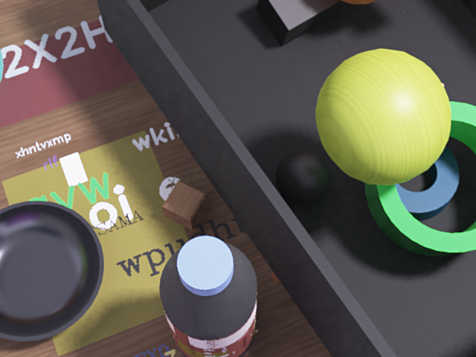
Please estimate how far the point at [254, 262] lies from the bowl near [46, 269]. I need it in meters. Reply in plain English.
In the real scene, the point at [254, 262] and the bowl near [46, 269] are separated by 0.148 m, point to point.
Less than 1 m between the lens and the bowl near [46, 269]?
Yes
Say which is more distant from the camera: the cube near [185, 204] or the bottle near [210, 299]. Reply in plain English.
Out of the cube near [185, 204] and the bottle near [210, 299], the one further from the camera is the cube.
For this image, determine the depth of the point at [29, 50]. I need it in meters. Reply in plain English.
The distance between the lens and the point at [29, 50] is 0.708 m.
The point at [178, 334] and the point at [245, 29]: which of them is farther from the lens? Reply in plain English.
In terms of distance to the camera, between the point at [178, 334] and the point at [245, 29] the larger belongs to the point at [245, 29].
